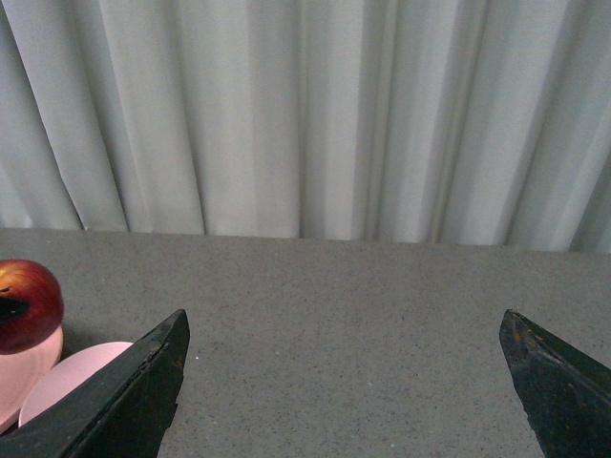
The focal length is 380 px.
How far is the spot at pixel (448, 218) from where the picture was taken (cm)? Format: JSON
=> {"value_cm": 71.0}
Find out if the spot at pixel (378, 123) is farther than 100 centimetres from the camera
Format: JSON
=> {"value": false}
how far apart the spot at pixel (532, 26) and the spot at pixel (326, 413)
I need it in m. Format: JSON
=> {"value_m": 0.559}
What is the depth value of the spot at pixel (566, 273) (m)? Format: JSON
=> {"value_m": 0.599}
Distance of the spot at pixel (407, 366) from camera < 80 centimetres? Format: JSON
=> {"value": true}
